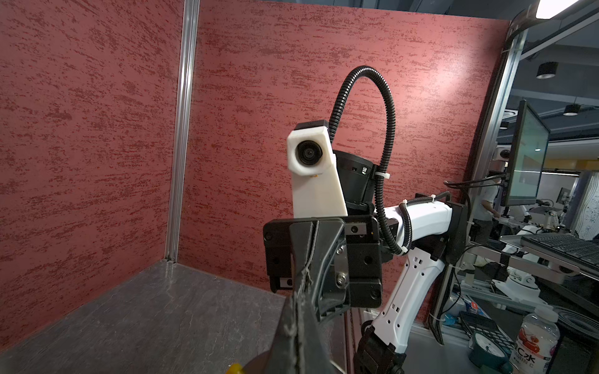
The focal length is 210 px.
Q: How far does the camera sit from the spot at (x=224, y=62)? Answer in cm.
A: Around 76.5 cm
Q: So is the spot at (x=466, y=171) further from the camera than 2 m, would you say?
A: Nope
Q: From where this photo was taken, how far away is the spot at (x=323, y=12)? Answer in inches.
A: Around 27.1 in
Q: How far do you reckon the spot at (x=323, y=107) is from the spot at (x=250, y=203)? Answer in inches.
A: Around 16.7 in
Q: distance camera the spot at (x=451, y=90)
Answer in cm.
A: Around 64.9 cm
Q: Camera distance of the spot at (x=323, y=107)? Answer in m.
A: Around 0.721 m
